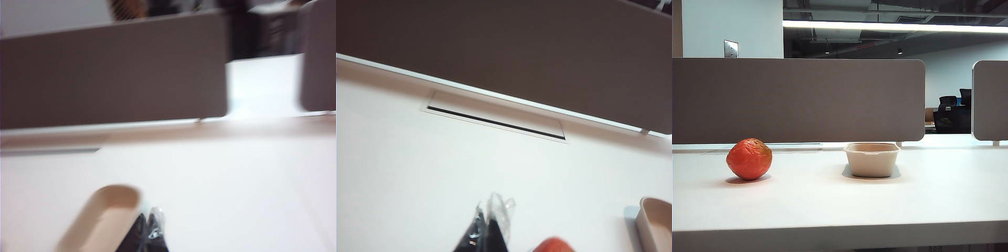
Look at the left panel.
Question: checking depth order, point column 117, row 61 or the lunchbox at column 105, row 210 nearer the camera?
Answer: the lunchbox at column 105, row 210

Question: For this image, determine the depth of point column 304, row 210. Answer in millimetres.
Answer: 465 millimetres

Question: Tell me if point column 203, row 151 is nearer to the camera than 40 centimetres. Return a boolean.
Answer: false

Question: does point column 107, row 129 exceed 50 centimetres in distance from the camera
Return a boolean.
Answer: true

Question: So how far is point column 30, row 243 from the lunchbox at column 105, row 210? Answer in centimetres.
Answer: 15.6 centimetres

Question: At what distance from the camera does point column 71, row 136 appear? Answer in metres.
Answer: 0.845 metres

